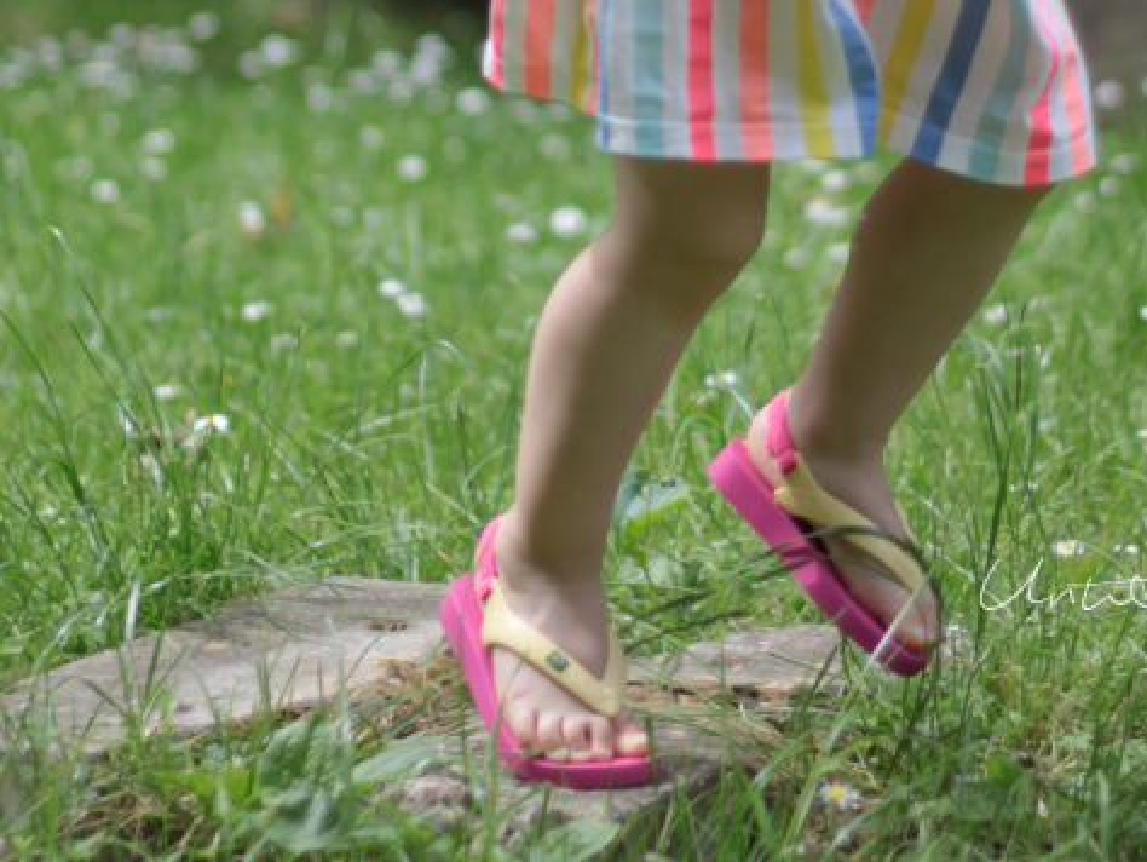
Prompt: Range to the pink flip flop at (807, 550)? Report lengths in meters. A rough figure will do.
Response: 1.10m

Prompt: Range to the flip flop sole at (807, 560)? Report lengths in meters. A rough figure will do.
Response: 1.09m

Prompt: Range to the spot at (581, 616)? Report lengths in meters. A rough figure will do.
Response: 1.04m

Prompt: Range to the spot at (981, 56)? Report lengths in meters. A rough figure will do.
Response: 1.00m

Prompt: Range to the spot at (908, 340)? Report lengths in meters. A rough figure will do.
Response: 1.07m

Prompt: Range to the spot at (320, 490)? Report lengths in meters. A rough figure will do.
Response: 1.34m

